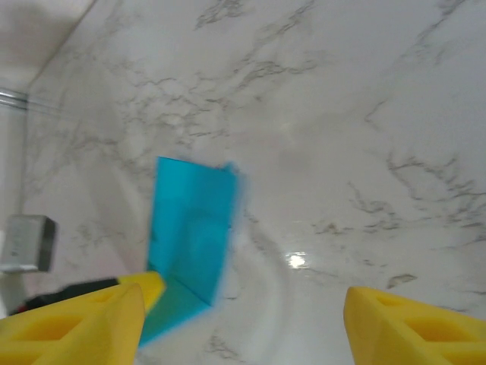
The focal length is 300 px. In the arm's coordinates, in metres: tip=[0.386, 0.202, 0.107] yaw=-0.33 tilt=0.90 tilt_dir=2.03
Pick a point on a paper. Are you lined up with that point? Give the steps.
Paper: at (190, 228)
Going straight down, the gripper lands at: (359, 272)
Offset right in the picture ~ -0.143 m
Offset up in the picture ~ 0.024 m
Picture right, in the arm's axes = (cos(yaw), sin(yaw)) = (cos(-0.33), sin(-0.33)) = (0.946, -0.324)
Picture up, in the arm's axes = (-sin(yaw), cos(yaw)) = (0.324, 0.946)
Move = offset right * picture right + offset up * picture up = -0.143 * (0.946, -0.324) + 0.024 * (0.324, 0.946) = (-0.128, 0.069) m
Target = tip + move = (0.386, 0.202) + (-0.128, 0.069) = (0.258, 0.271) m
Length of the move = sqrt((-0.128)**2 + 0.069**2) = 0.145 m
Lined up (within 0.02 m)? 0.145 >= 0.02, so no
